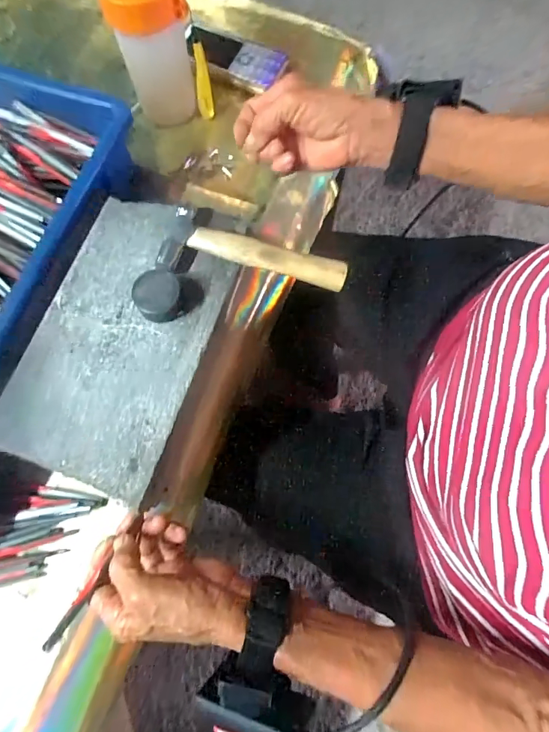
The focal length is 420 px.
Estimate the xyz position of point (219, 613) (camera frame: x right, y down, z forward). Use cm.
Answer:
(-3.5, 15.4, 26.1)

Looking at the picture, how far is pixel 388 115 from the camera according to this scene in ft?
1.070

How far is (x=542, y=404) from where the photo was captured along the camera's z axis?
0.734ft

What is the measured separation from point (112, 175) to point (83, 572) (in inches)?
13.52

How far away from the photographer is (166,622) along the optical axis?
25.7 centimetres

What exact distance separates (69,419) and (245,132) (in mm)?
280

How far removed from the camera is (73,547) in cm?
33.9

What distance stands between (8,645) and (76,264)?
303mm

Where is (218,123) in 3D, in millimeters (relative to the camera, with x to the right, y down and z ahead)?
(-63, -269, 466)

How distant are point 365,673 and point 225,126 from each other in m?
0.509

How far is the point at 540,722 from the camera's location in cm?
22.5

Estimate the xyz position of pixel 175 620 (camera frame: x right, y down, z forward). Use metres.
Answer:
(-0.061, 0.156, 0.257)

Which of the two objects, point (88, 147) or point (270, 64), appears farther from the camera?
point (270, 64)

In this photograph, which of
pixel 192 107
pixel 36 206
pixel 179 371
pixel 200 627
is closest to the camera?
pixel 200 627

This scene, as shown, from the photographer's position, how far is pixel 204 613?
259 mm

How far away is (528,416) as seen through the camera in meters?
0.229

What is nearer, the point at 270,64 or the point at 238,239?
the point at 238,239

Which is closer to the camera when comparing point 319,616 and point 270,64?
point 319,616

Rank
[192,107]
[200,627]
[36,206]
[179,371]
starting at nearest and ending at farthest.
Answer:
[200,627] → [179,371] → [36,206] → [192,107]

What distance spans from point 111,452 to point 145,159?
12.62 inches

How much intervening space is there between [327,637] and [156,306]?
0.832ft

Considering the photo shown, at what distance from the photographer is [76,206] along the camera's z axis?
37.4cm

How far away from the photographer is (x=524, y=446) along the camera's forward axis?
0.227 metres
